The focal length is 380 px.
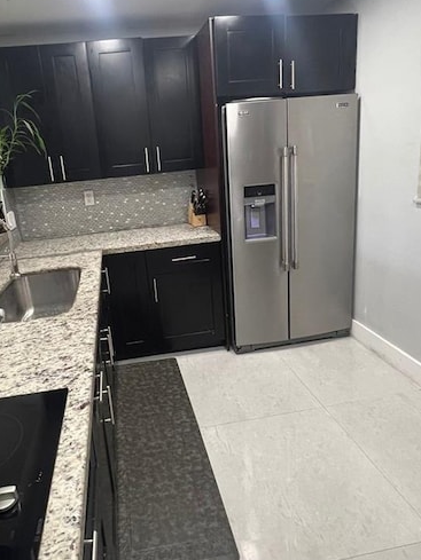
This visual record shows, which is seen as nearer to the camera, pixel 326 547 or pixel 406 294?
pixel 326 547

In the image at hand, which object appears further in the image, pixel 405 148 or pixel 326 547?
pixel 405 148

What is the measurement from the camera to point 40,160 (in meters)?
2.59

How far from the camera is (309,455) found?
2.04 m

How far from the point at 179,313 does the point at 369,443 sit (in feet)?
4.58

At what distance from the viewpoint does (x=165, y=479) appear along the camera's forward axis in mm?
1882

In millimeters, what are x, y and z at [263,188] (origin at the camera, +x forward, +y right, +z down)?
(2604, 339, -637)

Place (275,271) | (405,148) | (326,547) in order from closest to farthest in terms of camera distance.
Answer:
1. (326,547)
2. (405,148)
3. (275,271)

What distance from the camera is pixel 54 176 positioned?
2643 mm

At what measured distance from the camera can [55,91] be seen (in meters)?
2.47

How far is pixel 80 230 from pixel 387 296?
7.68ft

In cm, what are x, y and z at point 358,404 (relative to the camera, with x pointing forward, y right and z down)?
(242, 84, 71)

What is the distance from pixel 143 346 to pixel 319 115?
203 cm

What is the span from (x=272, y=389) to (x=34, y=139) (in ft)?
7.79

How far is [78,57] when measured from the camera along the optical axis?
2.44m

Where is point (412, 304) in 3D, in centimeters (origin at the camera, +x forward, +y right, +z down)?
(257, 123, 13)

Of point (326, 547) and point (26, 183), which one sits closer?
point (326, 547)

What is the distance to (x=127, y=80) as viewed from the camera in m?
2.57

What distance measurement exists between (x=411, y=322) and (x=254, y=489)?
57.8 inches

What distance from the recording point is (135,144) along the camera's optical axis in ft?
8.97

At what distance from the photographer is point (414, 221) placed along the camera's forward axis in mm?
2439

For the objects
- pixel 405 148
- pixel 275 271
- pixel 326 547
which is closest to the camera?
pixel 326 547

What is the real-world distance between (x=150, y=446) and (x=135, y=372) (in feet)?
2.38
